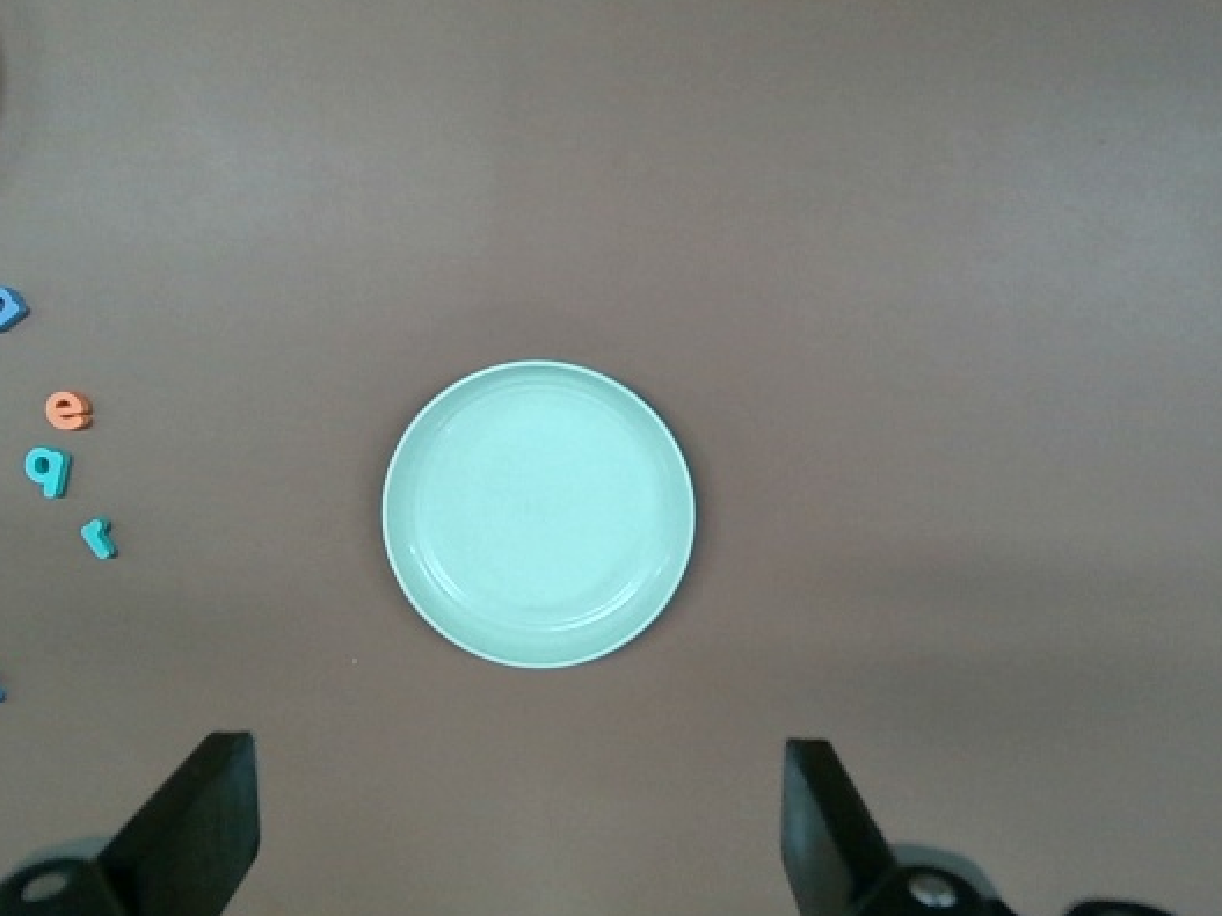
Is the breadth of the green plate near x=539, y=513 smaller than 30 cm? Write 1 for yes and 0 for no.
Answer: 1
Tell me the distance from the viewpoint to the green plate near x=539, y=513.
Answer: approx. 59 cm
